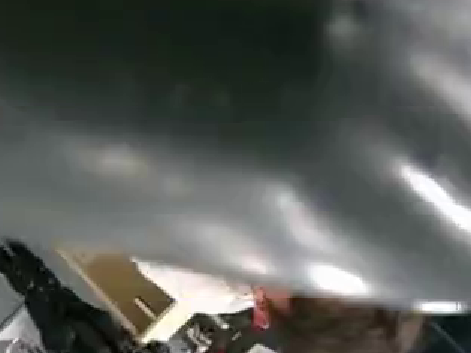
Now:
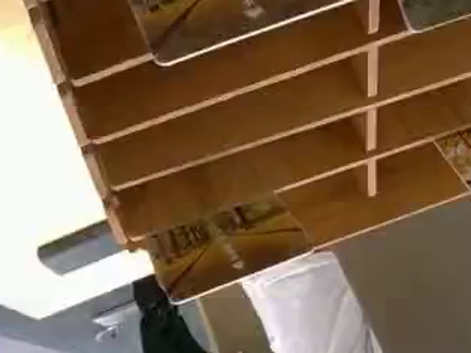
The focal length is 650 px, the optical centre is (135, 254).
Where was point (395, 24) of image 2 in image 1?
out of view
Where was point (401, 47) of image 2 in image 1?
out of view
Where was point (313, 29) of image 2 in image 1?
out of view
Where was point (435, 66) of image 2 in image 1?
out of view
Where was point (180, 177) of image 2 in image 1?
out of view
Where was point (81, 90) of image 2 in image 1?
out of view
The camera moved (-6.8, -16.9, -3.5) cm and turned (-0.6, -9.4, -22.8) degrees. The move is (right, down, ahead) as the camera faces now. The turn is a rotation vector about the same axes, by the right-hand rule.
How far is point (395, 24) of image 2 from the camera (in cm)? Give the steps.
Same point in image 1: out of view, so can't triangulate
Depth ~ 20.9 cm
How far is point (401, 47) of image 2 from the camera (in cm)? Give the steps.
Same point in image 1: out of view, so can't triangulate
Depth ~ 23.3 cm
